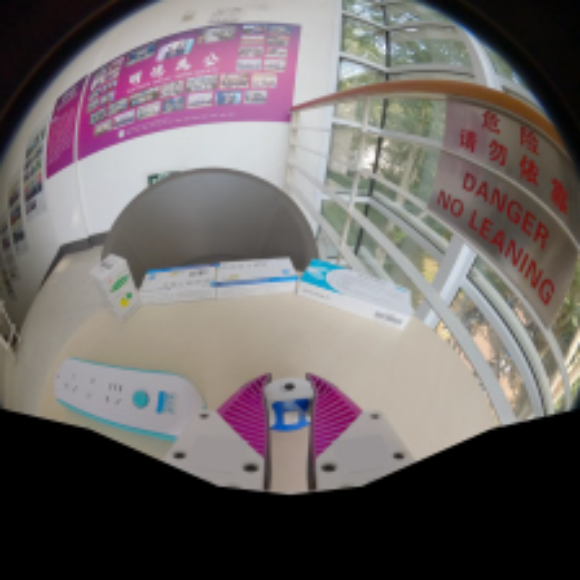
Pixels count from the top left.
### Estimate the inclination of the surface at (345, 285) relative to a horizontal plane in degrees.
1

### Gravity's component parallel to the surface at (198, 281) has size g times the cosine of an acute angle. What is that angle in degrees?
86

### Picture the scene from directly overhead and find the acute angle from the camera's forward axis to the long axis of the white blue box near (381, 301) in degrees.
71

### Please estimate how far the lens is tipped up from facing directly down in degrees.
50

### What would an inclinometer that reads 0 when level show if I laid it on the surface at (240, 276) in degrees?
1

